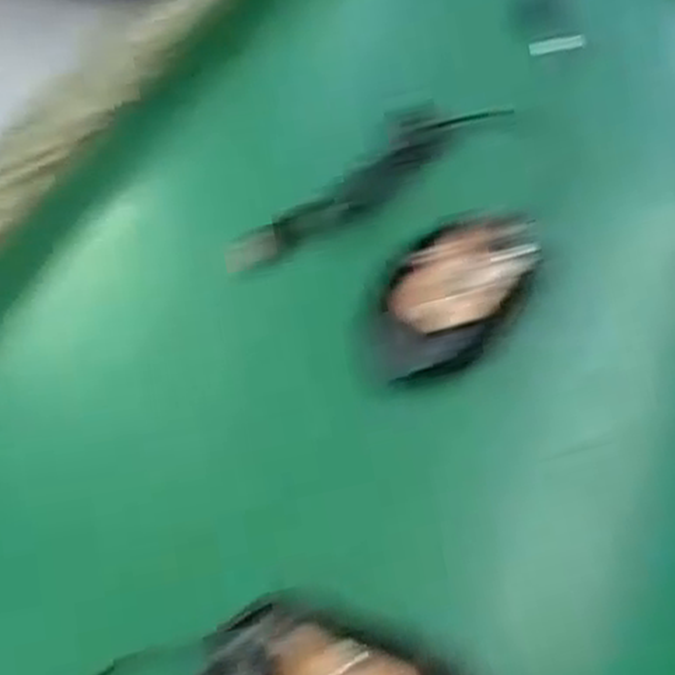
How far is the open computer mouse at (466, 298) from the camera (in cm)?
50.4
